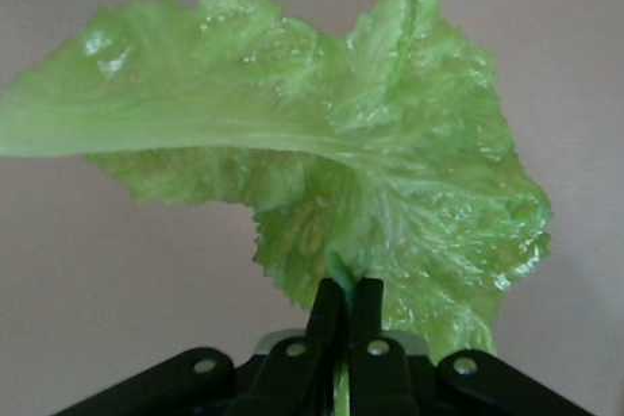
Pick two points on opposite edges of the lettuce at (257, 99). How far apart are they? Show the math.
Physical size ≈ 13.5 cm
Edges: (88, 23), (545, 228)
Size in the image = sqrt((545 - 88)^2 + (228 - 23)^2) = 501 px
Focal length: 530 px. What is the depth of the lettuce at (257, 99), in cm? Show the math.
Distance from the camera = focal length * physical size / size in the image = 530 * 13.5 / 501 = 14.3 cm
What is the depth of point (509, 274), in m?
0.161
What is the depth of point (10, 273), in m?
0.283
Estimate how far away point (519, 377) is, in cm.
10.9
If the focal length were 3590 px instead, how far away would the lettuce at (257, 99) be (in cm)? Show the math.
Distance from the camera = focal length * physical size / size in the image = 3590 * 13.5 / 501 = 96.7 cm
